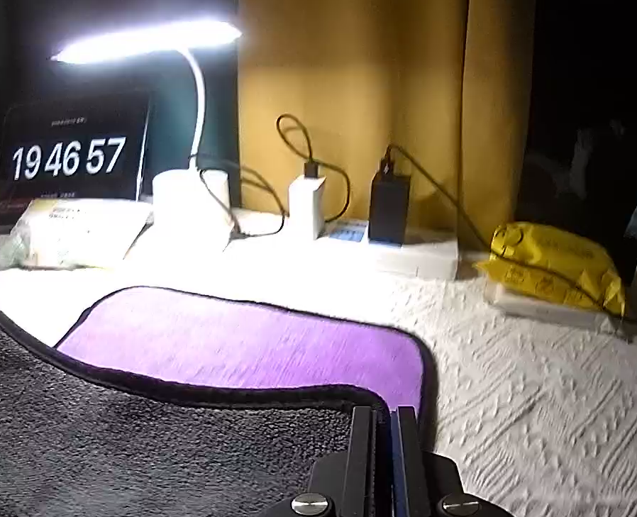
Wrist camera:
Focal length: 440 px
foreground pick, the spot at pixel (231,227) vs the spot at pixel (529,462):
the spot at pixel (529,462)
towel in frame:
yes
